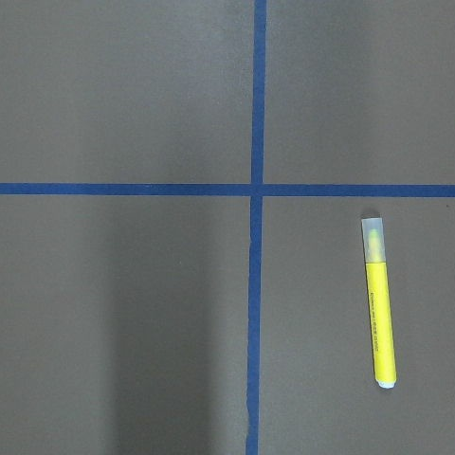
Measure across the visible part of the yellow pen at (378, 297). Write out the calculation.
Actual size ~ 13.3 cm
Edge pixels: (371, 218), (386, 387)
Size in pixels = sqrt((386 - 371)**2 + (387 - 218)**2) = 170 px
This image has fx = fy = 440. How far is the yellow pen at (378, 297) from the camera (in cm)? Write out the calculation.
Distance from the camera = focal length * actual size / size in pixels = 440 * 13.3 / 170 = 34.4 cm
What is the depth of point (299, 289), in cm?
36.3
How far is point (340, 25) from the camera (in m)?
0.365
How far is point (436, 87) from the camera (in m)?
0.356
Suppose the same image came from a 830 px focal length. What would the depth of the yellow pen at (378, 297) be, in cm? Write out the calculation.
Distance from the camera = focal length * actual size / size in pixels = 830 * 13.3 / 170 = 64.9 cm
